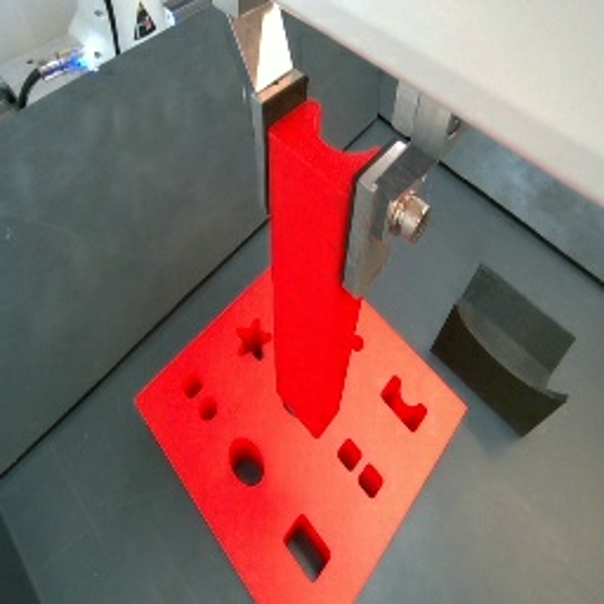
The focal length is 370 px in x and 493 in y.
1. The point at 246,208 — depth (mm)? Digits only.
486
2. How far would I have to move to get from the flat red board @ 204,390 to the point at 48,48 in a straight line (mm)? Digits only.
646
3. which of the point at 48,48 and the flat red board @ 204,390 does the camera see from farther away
point at 48,48
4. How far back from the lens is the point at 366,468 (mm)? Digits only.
333
